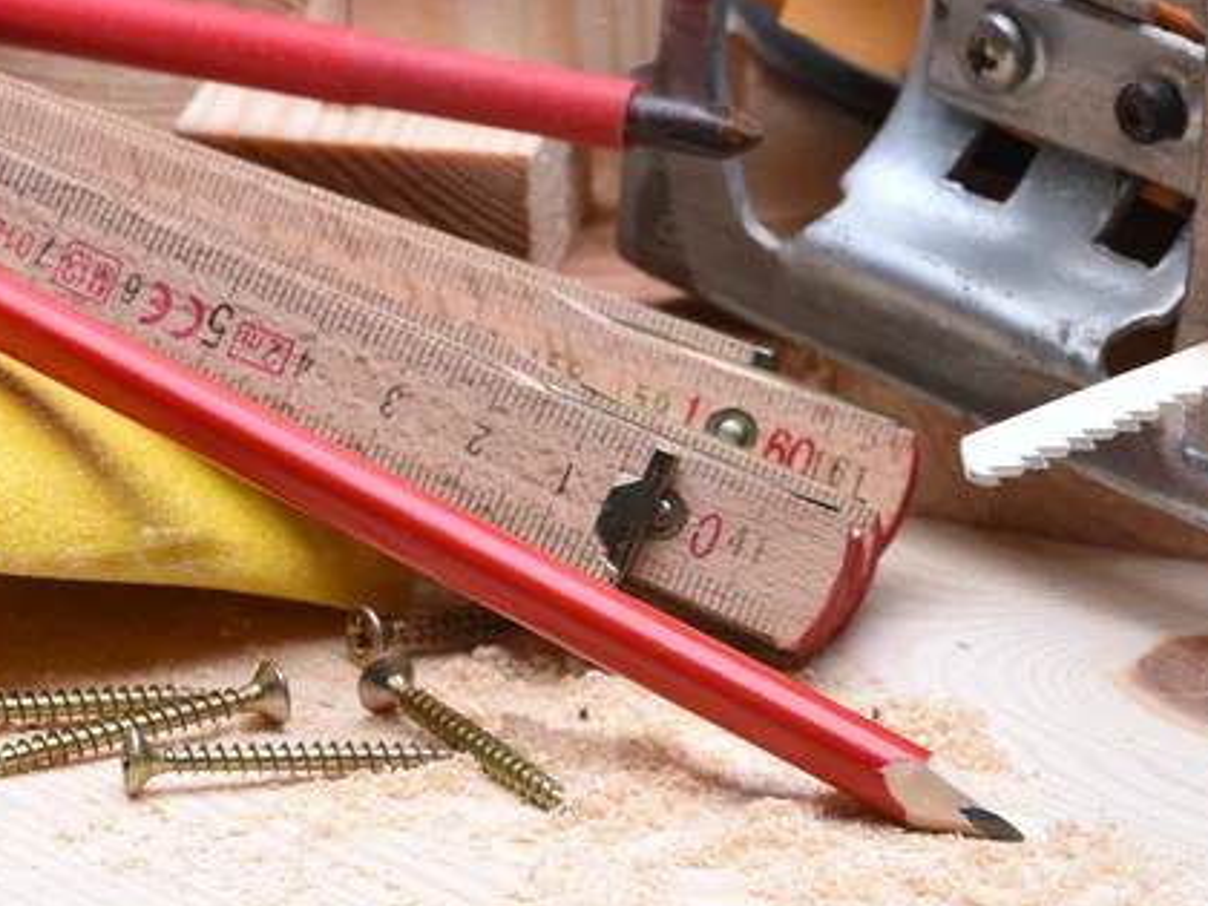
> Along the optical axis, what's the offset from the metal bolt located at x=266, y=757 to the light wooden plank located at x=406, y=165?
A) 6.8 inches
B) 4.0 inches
B) 4.0 inches
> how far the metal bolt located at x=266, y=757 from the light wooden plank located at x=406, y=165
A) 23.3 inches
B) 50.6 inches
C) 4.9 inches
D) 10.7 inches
C) 4.9 inches
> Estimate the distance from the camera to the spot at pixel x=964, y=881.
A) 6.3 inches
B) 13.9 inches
B) 13.9 inches
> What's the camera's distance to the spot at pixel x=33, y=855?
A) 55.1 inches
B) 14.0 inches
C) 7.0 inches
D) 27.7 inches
B) 14.0 inches
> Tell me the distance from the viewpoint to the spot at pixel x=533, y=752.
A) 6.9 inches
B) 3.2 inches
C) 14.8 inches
C) 14.8 inches
